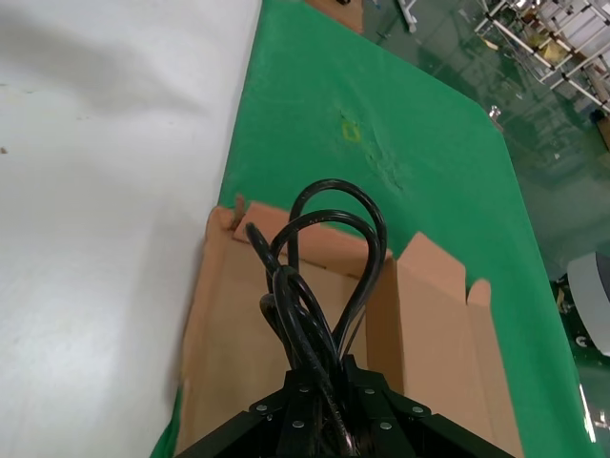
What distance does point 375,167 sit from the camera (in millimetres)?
561

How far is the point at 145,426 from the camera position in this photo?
0.28 metres

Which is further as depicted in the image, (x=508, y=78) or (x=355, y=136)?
(x=508, y=78)

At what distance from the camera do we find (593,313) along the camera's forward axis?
181.7 centimetres

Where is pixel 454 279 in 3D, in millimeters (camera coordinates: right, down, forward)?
(199, 65, 504)

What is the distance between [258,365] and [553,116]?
14.009 feet

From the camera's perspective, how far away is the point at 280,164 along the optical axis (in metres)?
0.47

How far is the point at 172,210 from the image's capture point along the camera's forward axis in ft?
1.24

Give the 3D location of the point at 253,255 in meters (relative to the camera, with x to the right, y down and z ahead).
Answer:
(-0.057, 0.025, 0.392)

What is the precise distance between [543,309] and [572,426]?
0.17 m

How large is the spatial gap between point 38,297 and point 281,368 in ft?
0.69

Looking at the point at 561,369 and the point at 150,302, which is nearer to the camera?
the point at 150,302

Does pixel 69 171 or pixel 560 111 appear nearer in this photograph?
pixel 69 171

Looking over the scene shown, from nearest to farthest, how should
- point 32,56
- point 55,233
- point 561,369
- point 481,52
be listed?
point 55,233 → point 32,56 → point 561,369 → point 481,52

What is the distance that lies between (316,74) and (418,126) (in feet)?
0.70

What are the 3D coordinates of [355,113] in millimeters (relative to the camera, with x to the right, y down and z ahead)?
(77, -191, 602)

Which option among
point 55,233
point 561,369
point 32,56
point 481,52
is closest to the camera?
point 55,233

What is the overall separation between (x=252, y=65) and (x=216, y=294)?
0.35 metres

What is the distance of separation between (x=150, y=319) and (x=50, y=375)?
0.08 metres

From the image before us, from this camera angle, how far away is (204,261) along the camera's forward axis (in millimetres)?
318

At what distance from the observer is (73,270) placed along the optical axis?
1.020 ft

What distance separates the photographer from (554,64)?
12.387 feet

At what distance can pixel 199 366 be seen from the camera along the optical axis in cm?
31.8
